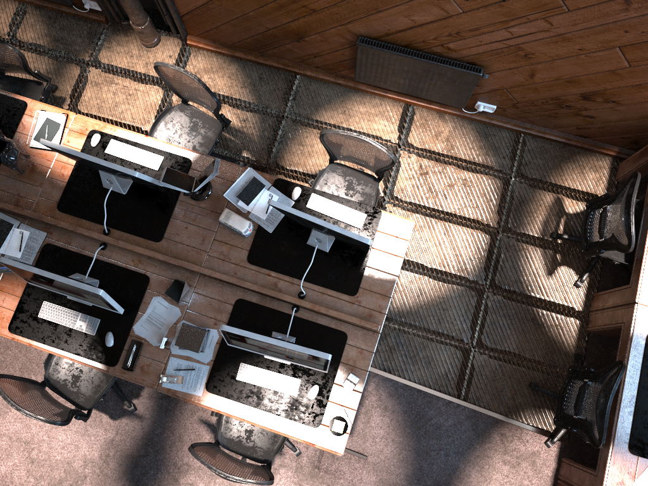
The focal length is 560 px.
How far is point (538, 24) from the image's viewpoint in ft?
12.2

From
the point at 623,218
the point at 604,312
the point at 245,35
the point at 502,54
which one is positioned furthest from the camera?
the point at 245,35

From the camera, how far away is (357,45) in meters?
4.42

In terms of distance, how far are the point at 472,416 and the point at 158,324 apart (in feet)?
8.49

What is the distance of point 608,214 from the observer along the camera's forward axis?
13.9ft

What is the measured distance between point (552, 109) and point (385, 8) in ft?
5.53

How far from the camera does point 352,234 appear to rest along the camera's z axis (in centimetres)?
356

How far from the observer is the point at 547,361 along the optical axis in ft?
15.3

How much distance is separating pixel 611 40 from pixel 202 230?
3.07 meters

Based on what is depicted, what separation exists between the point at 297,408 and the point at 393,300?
135 cm

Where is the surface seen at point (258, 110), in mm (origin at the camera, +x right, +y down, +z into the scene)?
(-601, -1217, 5152)

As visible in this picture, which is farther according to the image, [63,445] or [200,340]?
[63,445]

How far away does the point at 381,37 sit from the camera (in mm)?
4380

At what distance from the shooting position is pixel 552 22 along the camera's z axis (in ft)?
12.0

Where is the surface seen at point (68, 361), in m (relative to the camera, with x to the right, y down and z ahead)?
(-1.93, 0.89, 4.23)

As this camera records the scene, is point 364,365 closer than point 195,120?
Yes

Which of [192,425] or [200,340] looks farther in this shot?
[192,425]

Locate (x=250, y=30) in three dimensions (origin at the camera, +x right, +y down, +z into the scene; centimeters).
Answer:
(-63, -183, 483)

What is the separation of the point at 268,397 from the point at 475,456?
182 centimetres

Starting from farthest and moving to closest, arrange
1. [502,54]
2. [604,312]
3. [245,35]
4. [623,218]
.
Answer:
[245,35] > [604,312] > [502,54] > [623,218]

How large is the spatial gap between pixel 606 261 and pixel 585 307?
0.44 m

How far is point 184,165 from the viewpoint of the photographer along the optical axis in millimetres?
4253

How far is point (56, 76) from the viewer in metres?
5.23
